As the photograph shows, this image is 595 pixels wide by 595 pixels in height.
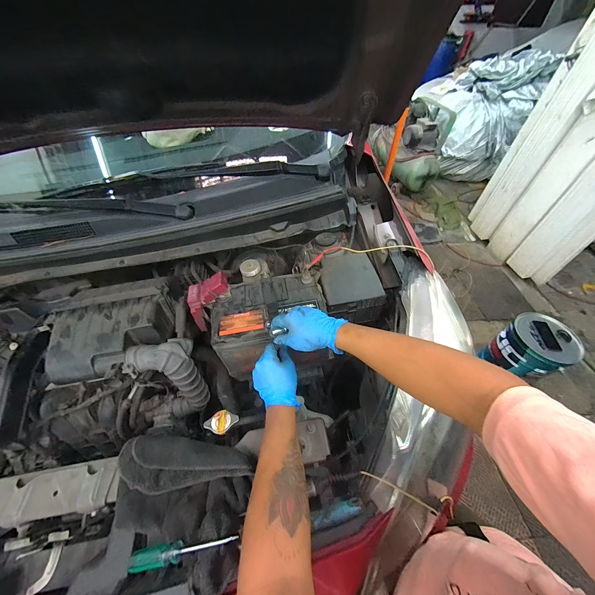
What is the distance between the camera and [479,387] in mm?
277

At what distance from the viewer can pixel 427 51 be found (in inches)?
16.41

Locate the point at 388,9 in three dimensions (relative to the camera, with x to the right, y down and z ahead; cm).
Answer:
(13.0, -41.1, 35.6)

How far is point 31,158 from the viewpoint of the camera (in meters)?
1.448

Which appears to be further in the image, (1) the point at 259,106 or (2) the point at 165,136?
(2) the point at 165,136

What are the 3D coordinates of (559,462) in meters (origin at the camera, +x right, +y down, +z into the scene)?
(0.208, 0.130, 0.198)

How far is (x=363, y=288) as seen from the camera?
594 millimetres

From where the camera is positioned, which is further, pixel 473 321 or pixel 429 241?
pixel 429 241

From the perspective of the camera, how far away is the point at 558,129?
1.589 meters

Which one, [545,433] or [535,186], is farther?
[535,186]

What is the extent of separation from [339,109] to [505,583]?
0.775m

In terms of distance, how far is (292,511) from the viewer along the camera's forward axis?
31.6 centimetres

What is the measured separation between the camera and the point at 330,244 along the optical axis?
2.489 feet

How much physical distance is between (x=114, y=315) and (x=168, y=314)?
0.106 m

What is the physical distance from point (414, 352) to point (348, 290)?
10.99 inches

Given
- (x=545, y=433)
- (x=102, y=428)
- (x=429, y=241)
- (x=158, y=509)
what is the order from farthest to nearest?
(x=429, y=241), (x=102, y=428), (x=158, y=509), (x=545, y=433)

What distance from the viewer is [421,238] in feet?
7.549

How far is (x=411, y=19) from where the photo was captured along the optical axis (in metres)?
0.370

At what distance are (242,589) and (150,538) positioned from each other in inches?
9.40

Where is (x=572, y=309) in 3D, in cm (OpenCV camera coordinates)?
(193.7, 8.6, 176.1)

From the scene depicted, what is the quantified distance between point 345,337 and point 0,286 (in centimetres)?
94.2

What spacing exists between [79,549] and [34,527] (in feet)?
0.287

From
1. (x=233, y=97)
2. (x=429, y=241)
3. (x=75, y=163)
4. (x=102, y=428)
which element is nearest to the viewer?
(x=233, y=97)
